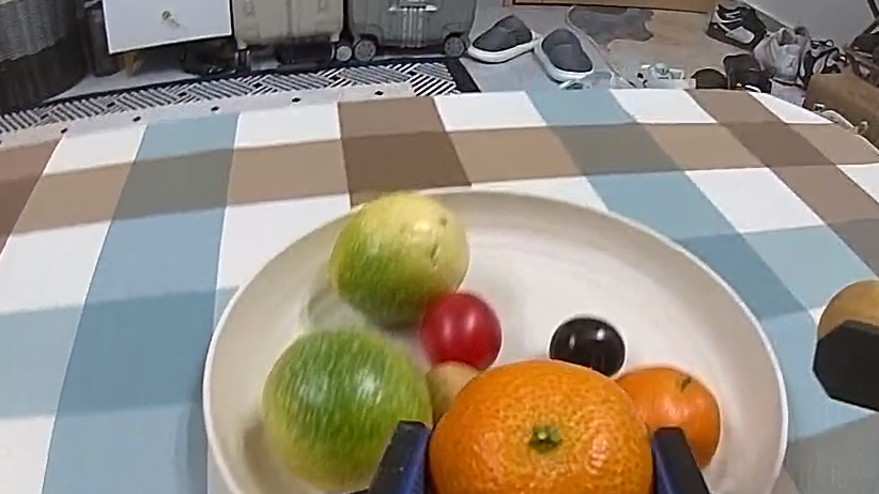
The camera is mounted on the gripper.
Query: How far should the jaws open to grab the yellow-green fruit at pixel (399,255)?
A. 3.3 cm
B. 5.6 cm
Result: B
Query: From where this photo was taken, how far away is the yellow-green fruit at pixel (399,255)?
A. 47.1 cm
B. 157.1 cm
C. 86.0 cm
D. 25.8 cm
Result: D
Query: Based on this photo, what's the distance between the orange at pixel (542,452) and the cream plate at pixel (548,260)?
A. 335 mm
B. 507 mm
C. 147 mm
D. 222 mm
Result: D
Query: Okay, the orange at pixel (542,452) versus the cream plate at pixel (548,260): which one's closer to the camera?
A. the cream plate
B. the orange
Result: B
